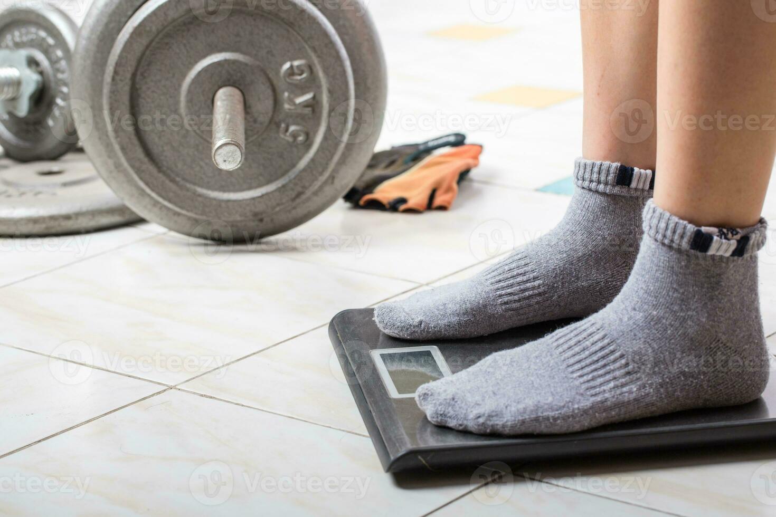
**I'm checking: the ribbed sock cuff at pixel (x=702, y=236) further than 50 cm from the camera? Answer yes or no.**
yes

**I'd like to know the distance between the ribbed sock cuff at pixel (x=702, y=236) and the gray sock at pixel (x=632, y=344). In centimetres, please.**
8.0 cm

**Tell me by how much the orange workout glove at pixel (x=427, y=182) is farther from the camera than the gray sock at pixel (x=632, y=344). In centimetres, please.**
45.8 cm

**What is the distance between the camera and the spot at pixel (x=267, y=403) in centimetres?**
85.6 cm

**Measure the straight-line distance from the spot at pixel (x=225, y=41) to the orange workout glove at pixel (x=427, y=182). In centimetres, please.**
27.4 cm

